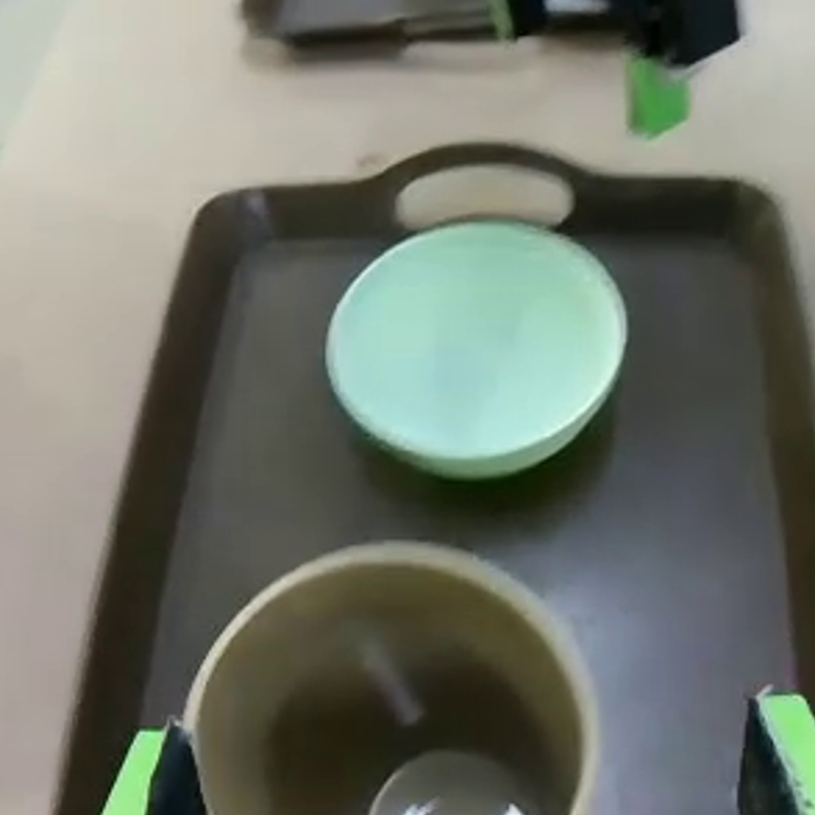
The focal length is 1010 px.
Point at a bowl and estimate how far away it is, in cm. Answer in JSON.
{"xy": [474, 351], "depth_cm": 38.9}
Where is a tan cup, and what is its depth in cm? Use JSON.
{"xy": [393, 710], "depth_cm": 31.3}
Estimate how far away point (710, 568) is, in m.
0.38
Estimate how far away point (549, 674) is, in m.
0.22
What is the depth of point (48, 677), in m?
0.39
